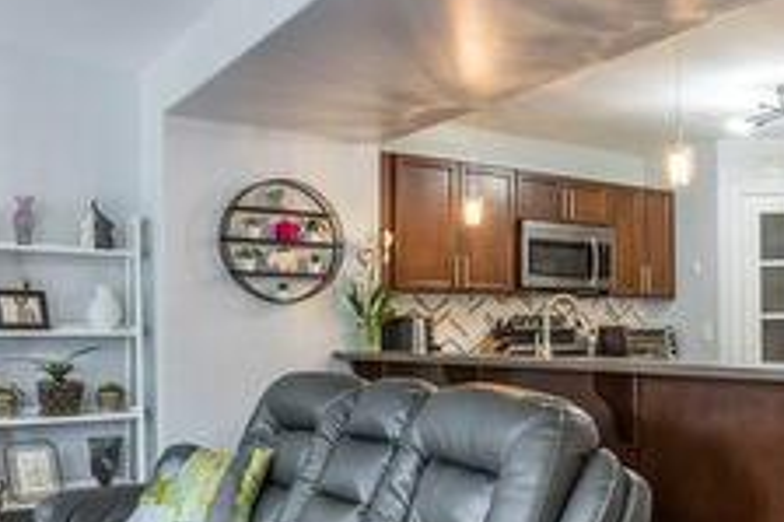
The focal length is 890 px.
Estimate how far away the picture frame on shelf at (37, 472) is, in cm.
401.2
